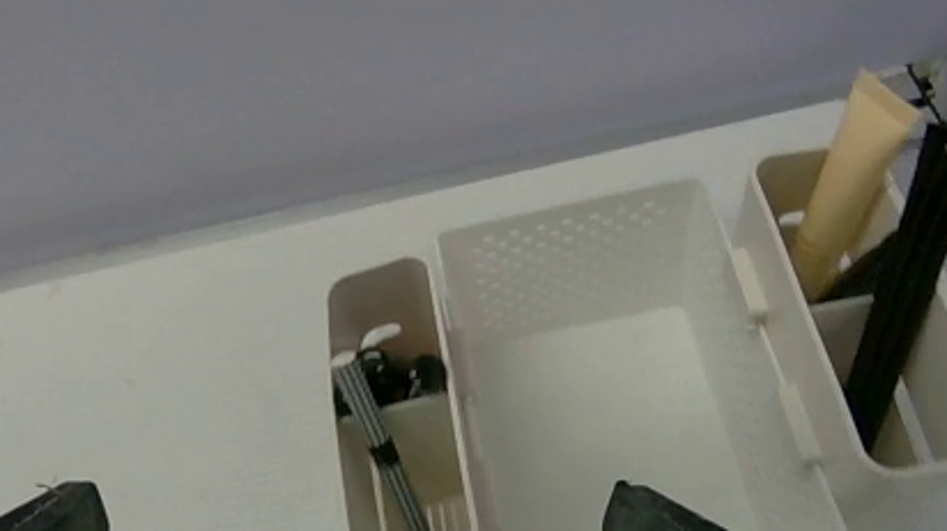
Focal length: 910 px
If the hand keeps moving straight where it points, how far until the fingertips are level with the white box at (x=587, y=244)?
Still 23.9 centimeters.
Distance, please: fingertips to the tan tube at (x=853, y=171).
My estimate: 25.7 centimeters.
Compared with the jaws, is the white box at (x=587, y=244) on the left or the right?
Confirmed: right.
